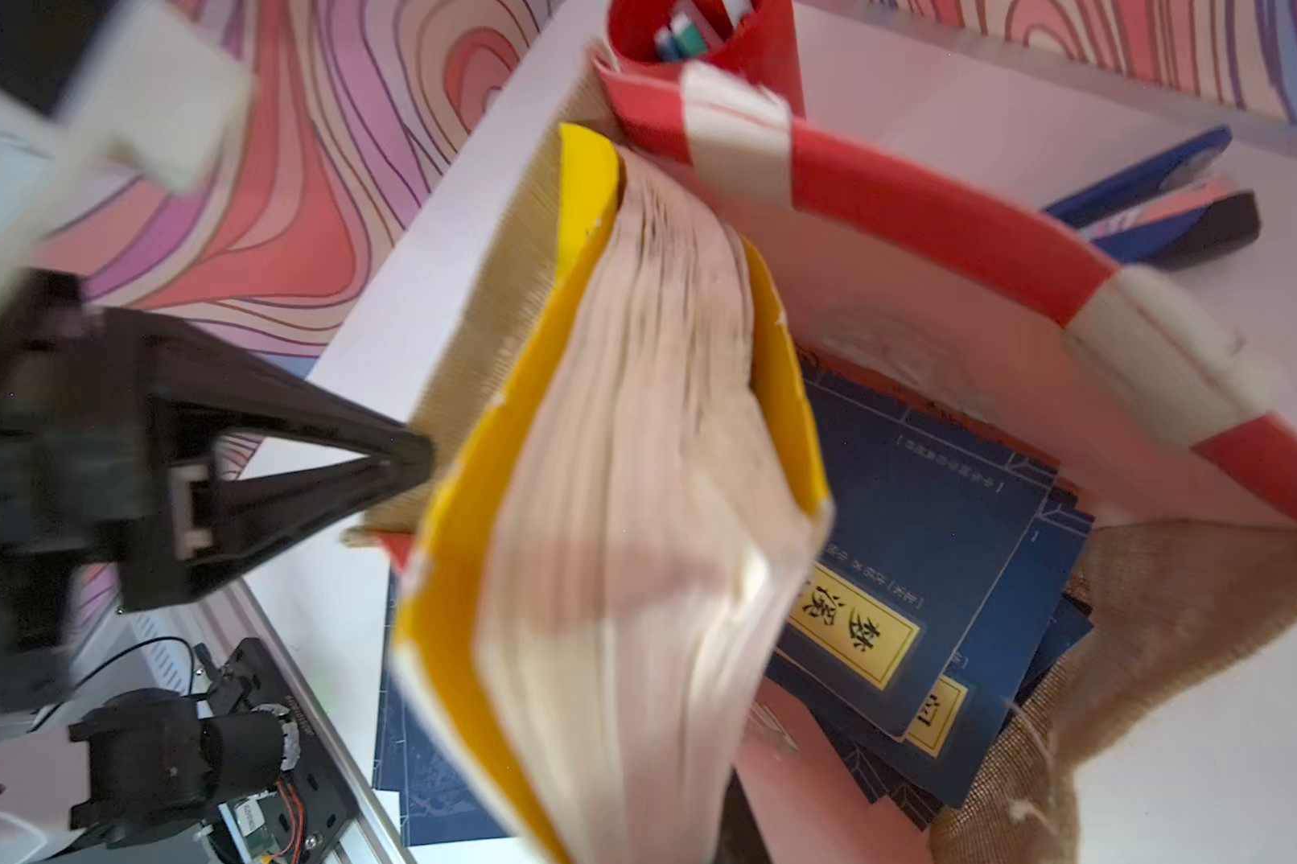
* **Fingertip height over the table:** 27.8cm
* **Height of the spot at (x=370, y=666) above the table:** 0.0cm
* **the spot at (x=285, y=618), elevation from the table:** 0.0cm
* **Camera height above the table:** 37.7cm
